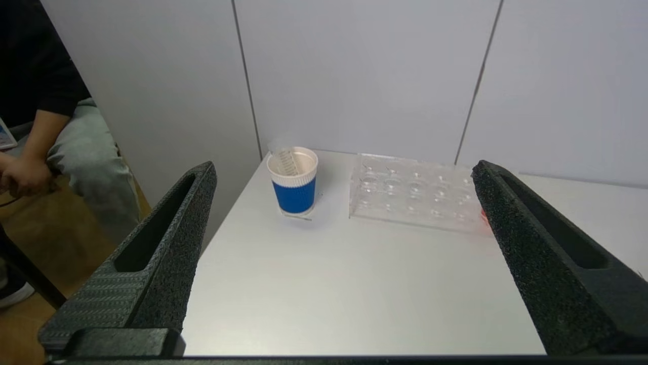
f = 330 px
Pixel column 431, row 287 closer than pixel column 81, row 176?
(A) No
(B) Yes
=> B
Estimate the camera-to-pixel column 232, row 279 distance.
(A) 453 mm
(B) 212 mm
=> A
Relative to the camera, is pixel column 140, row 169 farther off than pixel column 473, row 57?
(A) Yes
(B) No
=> A
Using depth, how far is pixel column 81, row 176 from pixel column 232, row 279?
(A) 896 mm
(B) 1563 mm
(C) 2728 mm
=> A
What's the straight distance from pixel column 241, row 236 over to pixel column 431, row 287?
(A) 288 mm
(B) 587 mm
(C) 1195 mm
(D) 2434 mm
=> A
